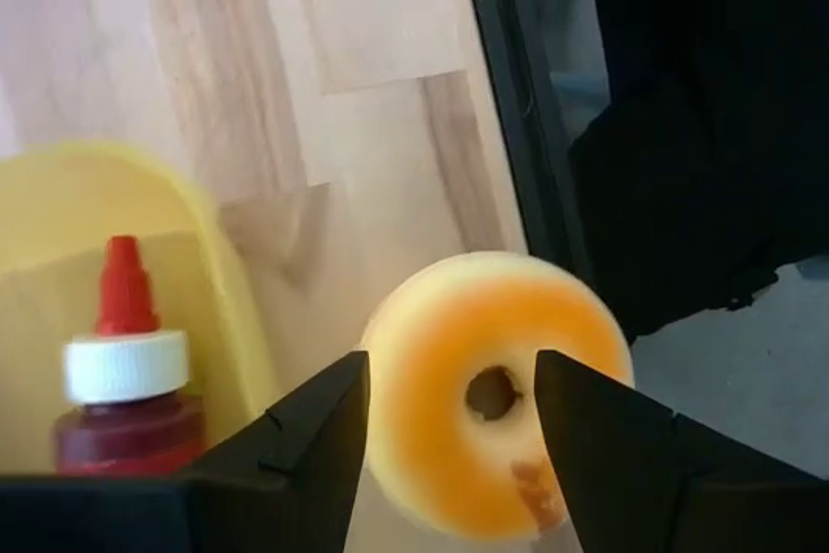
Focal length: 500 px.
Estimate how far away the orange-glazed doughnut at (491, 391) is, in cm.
13.1
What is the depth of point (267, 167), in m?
0.150
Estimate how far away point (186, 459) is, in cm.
12.0
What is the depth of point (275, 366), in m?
0.152
